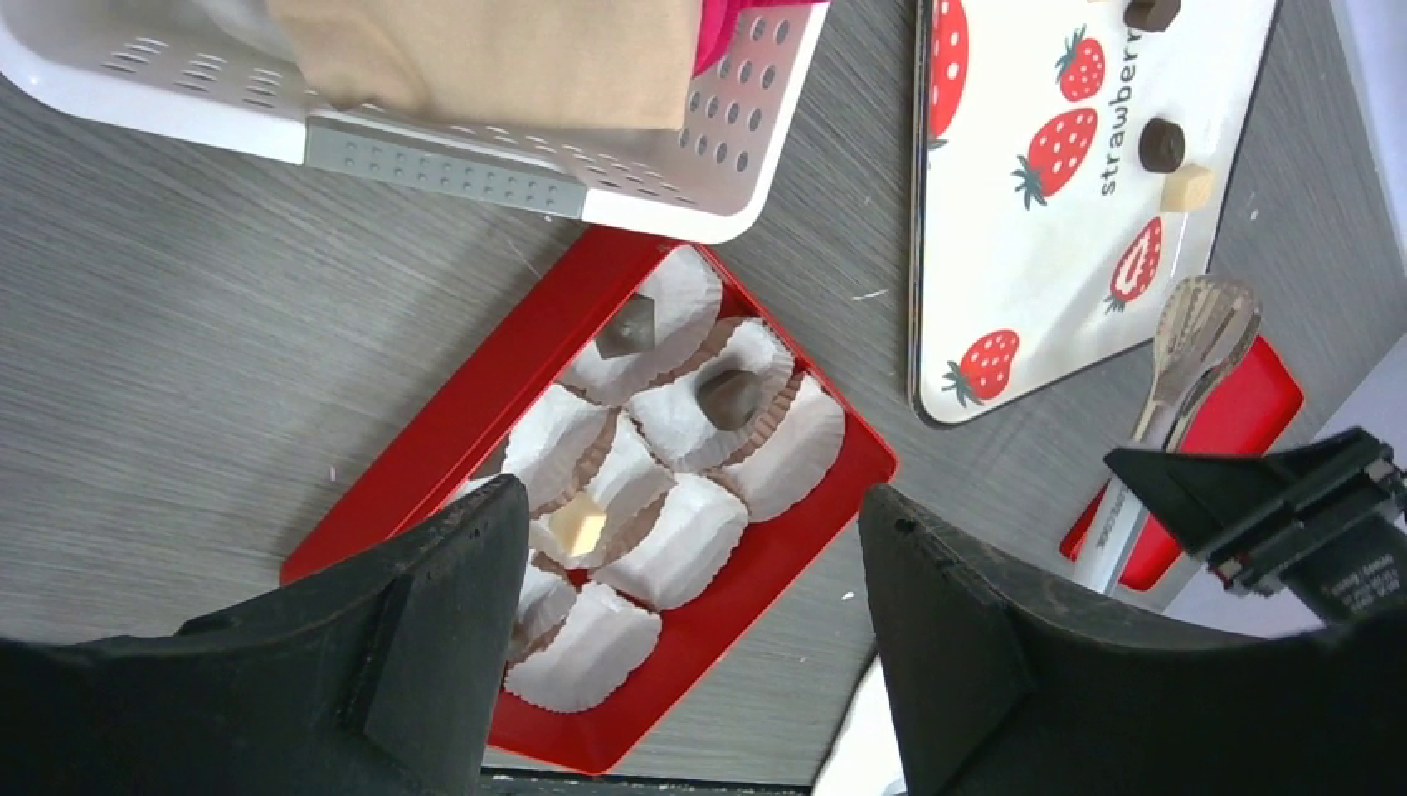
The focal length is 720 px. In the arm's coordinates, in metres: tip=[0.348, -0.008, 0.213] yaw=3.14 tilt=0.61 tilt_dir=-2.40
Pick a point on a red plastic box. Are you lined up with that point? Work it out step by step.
Red plastic box: at (467, 418)
Going straight down, the gripper lands at: (488, 256)
Gap right in the picture ≈ -0.024 m
Gap up in the picture ≈ -0.055 m
Picture right, in the arm's axes = (cos(yaw), sin(yaw)) = (cos(3.14), sin(3.14)) = (-1.000, 0.002)
Picture up, in the arm's axes = (-sin(yaw), cos(yaw)) = (-0.002, -1.000)
Move = gap right × picture right + gap up × picture up = -0.024 × (-1.000, 0.002) + (-0.055) × (-0.002, -1.000) = (0.024, 0.055) m
New position = tip + move = (0.348, -0.008) + (0.024, 0.055) = (0.372, 0.047) m
Length of the move = √(0.024² + 0.055²) = 0.060 m
Lined up (within 0.02 m)? 0.060 ≥ 0.02, so no
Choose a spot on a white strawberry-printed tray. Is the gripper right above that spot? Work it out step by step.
White strawberry-printed tray: at (1062, 232)
Going straight down, the gripper lands at: (488, 256)
Gap right in the picture ≈ 0.350 m
Gap up in the picture ≈ -0.026 m, after correcting for the viewing angle (in raw pixels, the point is above the landing spot)
Picture right, in the arm's axes = (cos(yaw), sin(yaw)) = (cos(3.14), sin(3.14)) = (-1.000, 0.002)
Picture up, in the arm's axes = (-sin(yaw), cos(yaw)) = (-0.002, -1.000)
Move = gap right × picture right + gap up × picture up = 0.350 × (-1.000, 0.002) + (-0.026) × (-0.002, -1.000) = (-0.350, 0.027) m
New position = tip + move = (0.348, -0.008) + (-0.350, 0.027) = (-0.002, 0.019) m
Length of the move = √((-0.350)² + 0.027²) = 0.351 m
Lined up (within 0.02 m)? 0.351 ≥ 0.02, so no
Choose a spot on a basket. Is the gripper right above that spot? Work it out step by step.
Basket: at (133, 70)
Going straight down, the gripper lands at: (488, 256)
Gap right in the picture ≈ -0.093 m
Gap up in the picture ≈ 0.077 m
Picture right, in the arm's axes = (cos(yaw), sin(yaw)) = (cos(3.14), sin(3.14)) = (-1.000, 0.002)
Picture up, in the arm's axes = (-sin(yaw), cos(yaw)) = (-0.002, -1.000)
Move = gap right × picture right + gap up × picture up = -0.093 × (-1.000, 0.002) + 0.077 × (-0.002, -1.000) = (0.093, -0.077) m
New position = tip + move = (0.348, -0.008) + (0.093, -0.077) = (0.441, -0.085) m
Length of the move = √(0.093² + (-0.077)²) = 0.121 m
Lined up (within 0.02 m)? 0.121 ≥ 0.02, so no
